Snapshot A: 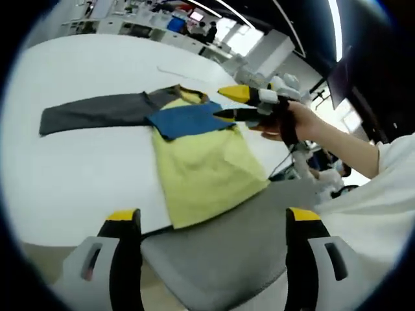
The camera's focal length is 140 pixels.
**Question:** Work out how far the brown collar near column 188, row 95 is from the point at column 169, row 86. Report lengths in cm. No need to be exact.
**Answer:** 8 cm

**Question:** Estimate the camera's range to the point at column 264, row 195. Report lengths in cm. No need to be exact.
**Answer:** 40 cm

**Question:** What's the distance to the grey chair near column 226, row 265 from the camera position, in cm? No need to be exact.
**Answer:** 20 cm

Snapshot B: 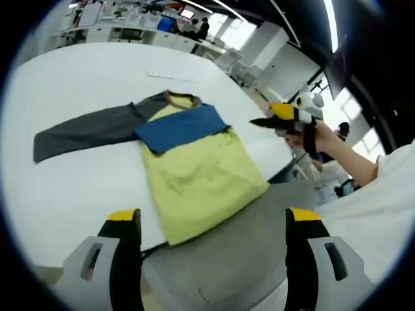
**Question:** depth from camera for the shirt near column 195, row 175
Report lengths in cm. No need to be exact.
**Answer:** 30 cm

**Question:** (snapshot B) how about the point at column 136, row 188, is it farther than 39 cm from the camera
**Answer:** no

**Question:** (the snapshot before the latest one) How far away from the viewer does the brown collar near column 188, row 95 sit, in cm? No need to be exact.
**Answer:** 48 cm

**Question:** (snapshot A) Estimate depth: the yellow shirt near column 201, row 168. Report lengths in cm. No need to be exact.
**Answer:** 31 cm

